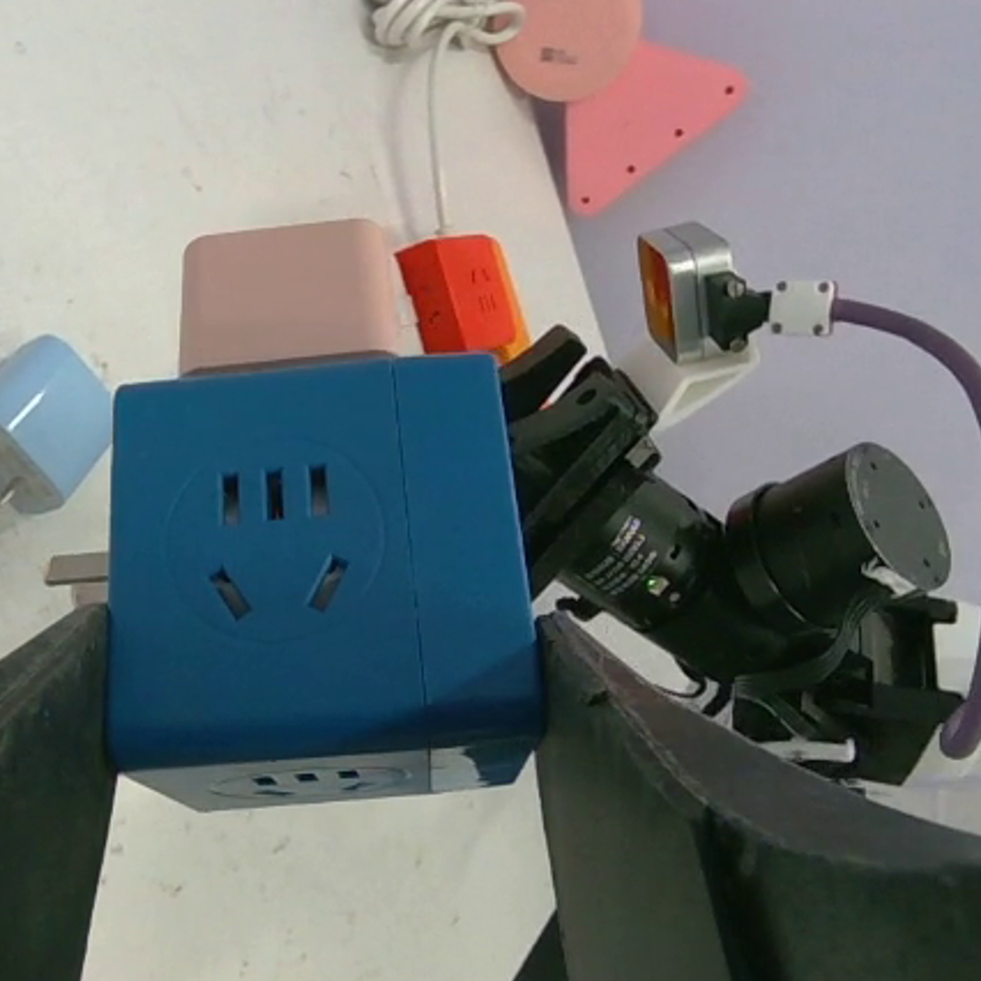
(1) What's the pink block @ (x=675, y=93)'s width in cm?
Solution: 6.7cm.
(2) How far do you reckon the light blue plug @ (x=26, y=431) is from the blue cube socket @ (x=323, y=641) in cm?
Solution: 21.1cm.
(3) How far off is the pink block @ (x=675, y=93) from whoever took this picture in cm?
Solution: 73.1cm.
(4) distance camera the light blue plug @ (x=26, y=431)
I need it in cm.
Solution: 31.2cm.
